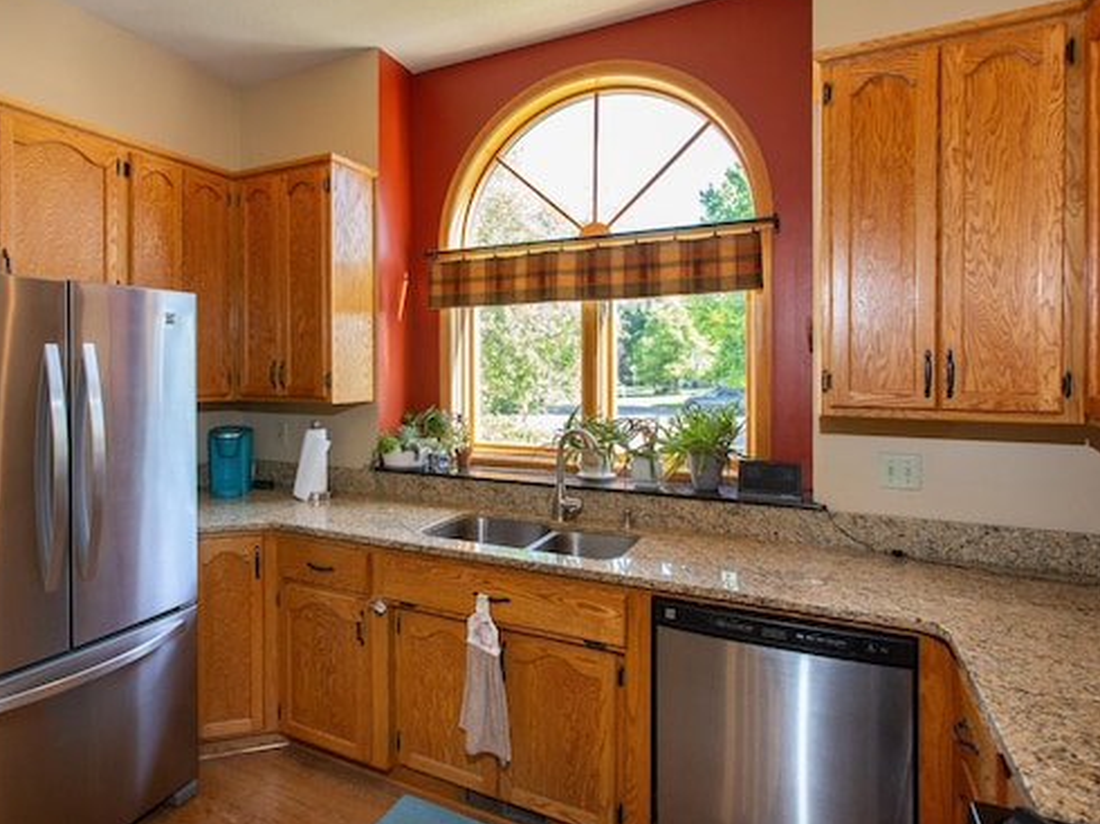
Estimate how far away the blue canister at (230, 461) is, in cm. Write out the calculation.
Edges: (231, 425), (230, 498)
True span ~ 34.5 cm
Span in pixels = sqrt((231 - 230)**2 + (498 - 425)**2) = 73 px
Focal length ~ 680 px
Distance from the camera = focal length * true span / span in pixels = 680 * 34.5 / 73 = 321.4 cm
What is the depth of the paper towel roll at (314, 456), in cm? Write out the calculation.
Edges: (315, 421), (310, 501)
True span ~ 35.6 cm
Span in pixels = sqrt((315 - 310)**2 + (501 - 421)**2) = 80 px
Distance from the camera = focal length * true span / span in pixels = 680 * 35.6 / 80 = 302.6 cm
